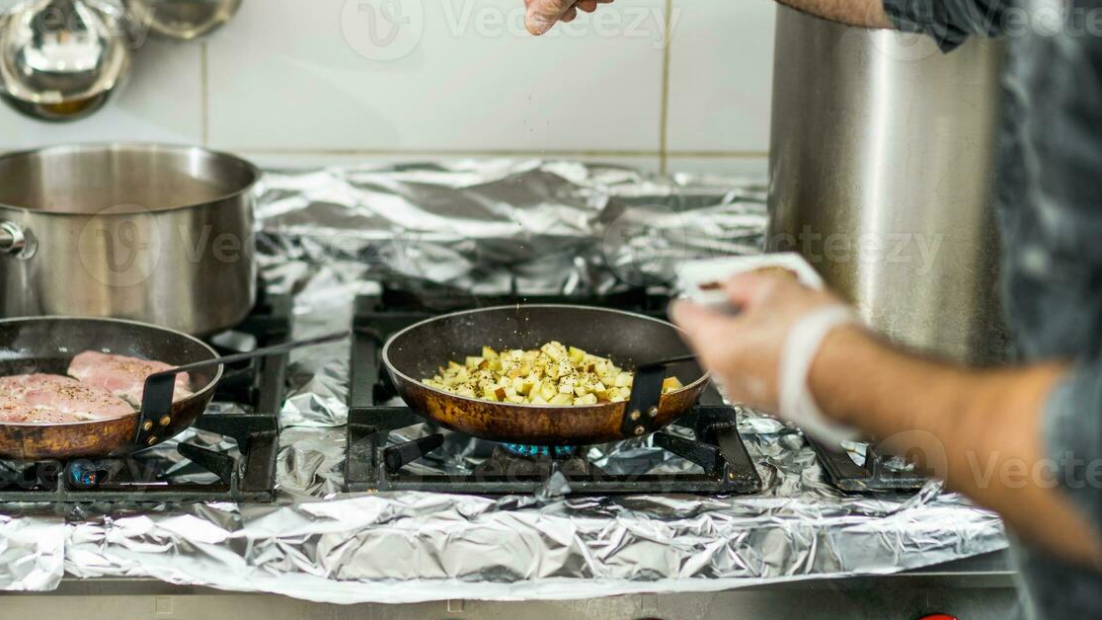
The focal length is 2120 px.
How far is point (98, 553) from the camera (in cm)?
159.2
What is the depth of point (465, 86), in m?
2.188
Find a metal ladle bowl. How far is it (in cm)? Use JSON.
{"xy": [57, 52], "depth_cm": 209.8}
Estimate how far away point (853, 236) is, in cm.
179.9
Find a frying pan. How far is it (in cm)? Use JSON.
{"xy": [34, 357], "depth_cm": 185.8}
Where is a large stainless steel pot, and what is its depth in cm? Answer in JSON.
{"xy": [101, 235], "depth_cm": 184.4}
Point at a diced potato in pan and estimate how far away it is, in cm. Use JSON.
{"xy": [539, 376], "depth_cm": 176.6}
